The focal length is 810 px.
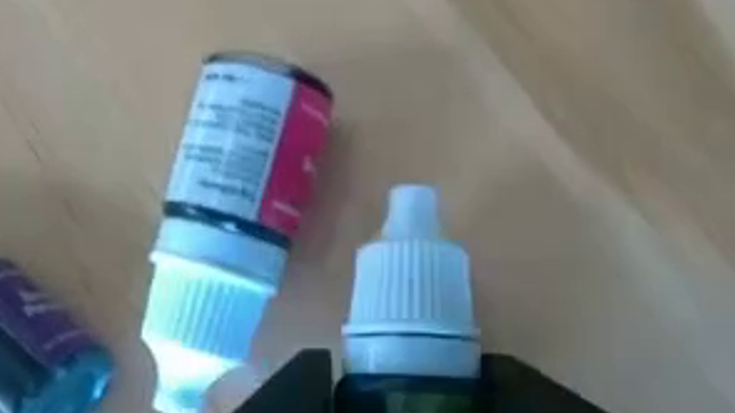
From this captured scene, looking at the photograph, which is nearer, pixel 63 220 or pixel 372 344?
pixel 372 344

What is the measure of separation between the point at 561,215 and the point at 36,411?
72mm

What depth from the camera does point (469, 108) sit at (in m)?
0.113

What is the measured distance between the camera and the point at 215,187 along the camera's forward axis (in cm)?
9.6

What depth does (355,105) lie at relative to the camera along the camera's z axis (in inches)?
4.55

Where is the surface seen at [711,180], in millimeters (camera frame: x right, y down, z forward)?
(44, -3, 106)

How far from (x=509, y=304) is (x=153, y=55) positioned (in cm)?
6.5

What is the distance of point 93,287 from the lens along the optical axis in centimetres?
11.5

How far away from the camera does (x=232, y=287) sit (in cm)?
9.4

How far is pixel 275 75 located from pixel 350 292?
3.0cm

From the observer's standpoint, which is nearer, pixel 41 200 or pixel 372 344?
pixel 372 344

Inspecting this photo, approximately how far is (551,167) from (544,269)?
0.014 m

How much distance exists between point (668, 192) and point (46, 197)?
0.291 ft

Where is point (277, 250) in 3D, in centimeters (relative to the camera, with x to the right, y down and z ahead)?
(-1.1, 0.5, 9.8)

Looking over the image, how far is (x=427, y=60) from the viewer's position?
4.55 inches

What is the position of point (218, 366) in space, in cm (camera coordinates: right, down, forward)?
(-1.8, 1.9, 9.5)

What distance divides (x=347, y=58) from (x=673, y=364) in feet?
0.199

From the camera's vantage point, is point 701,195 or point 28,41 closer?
point 701,195

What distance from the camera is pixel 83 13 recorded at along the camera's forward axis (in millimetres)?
127

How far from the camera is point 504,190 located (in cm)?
10.9

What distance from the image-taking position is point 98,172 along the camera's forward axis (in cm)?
12.0
